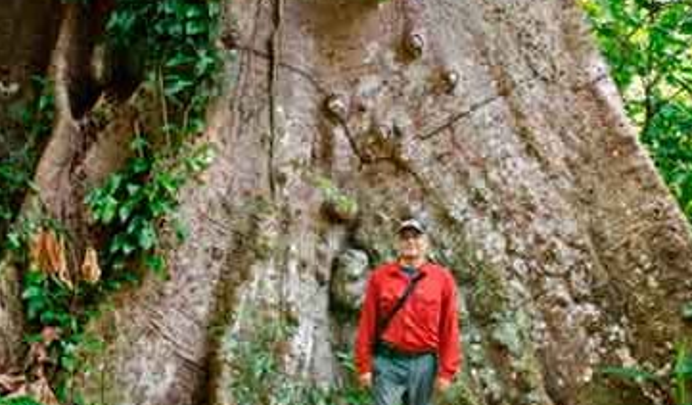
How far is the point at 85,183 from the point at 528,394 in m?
2.73

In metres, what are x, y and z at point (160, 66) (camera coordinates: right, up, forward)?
(-1.03, 0.75, 5.90)

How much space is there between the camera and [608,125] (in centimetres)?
644

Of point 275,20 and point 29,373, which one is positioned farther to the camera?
point 275,20

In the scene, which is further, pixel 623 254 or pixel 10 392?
pixel 623 254

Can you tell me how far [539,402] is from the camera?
6.09m

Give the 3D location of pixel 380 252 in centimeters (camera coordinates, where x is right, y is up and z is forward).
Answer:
(20, -29, 624)

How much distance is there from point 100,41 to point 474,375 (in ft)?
9.53

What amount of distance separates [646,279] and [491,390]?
1099 millimetres

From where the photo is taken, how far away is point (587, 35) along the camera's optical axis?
21.6 feet

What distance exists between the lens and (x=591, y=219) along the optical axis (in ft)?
20.9

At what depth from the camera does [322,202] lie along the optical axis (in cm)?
612

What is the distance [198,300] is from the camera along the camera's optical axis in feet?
18.7

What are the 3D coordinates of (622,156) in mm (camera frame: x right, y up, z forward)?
(1618, 271, 6392)

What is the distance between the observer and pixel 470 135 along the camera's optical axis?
6.36 metres

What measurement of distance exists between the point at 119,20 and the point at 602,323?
129 inches

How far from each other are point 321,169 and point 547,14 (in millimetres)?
1715

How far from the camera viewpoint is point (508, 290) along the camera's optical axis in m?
6.23

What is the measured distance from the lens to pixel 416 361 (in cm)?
560

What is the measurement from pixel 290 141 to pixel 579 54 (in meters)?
1.88

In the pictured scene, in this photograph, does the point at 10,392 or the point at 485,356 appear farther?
the point at 485,356
